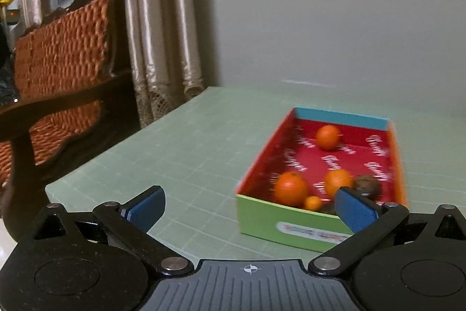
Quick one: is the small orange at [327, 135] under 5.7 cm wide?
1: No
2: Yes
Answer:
2
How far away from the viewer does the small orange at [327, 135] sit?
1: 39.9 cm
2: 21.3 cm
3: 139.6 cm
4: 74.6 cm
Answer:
1
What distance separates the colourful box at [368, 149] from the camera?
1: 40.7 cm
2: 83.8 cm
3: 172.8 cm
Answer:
1
